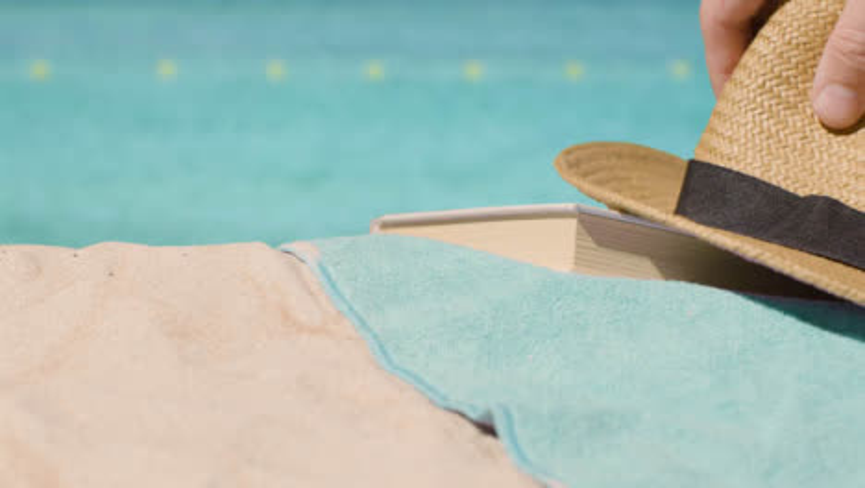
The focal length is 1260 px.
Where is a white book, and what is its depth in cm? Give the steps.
Pixel: (592, 244)
Edge pixels: (377, 219), (821, 296)
Size in the image = √((821 − 377)² + (296 − 219)²) = 451 px
Actual size ≈ 21.0 cm
Depth = focal length × actual size / size in the image = 1260 × 21.0 / 451 = 58.7 cm
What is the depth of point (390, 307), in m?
0.546
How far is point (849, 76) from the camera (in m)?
0.576
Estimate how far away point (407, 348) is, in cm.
51.8
